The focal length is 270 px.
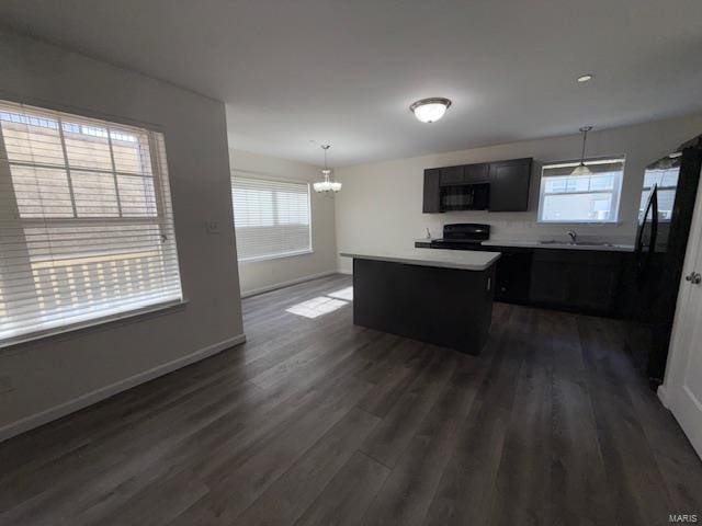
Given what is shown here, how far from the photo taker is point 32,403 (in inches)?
70.0

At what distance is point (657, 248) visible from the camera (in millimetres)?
2148

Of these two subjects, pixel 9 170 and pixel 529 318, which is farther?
pixel 529 318

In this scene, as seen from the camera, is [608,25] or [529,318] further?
[529,318]

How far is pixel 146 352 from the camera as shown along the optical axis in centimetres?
226

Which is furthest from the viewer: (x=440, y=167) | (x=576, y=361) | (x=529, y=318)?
(x=440, y=167)

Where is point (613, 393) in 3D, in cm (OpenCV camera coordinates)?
(198, 99, 204)

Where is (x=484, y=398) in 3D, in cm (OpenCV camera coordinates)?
(99, 101, 201)

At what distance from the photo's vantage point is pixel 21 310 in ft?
5.65

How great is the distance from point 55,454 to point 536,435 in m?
2.88

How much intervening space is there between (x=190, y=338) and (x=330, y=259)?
4154mm

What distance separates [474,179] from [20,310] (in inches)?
205

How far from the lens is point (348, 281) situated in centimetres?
580

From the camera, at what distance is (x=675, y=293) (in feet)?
6.33

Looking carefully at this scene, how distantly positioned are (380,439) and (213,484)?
3.02 ft

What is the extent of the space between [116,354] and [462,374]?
280 cm

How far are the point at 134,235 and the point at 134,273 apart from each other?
31cm

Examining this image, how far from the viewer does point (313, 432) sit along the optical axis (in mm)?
1718

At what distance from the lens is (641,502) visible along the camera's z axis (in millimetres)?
1263

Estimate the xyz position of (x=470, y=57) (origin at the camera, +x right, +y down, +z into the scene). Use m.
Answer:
(0.85, -1.47, 1.94)

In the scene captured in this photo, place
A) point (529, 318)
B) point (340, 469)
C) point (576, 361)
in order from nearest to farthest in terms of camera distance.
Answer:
point (340, 469) → point (576, 361) → point (529, 318)

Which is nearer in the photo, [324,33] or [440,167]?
[324,33]

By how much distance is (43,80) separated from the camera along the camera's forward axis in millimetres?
1710
